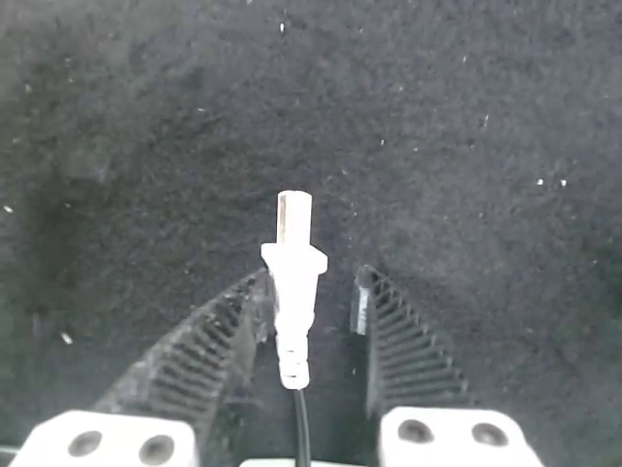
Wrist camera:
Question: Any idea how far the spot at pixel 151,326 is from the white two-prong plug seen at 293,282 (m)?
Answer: Approximately 0.051 m.

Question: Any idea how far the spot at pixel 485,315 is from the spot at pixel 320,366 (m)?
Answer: Approximately 0.052 m.

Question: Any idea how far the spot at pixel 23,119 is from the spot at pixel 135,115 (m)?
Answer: Approximately 0.030 m.

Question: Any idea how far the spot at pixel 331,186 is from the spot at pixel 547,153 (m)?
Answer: Approximately 0.063 m.

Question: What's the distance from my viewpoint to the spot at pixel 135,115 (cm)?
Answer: Somewhere near 12.1 cm.

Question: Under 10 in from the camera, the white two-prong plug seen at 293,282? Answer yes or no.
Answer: Yes.

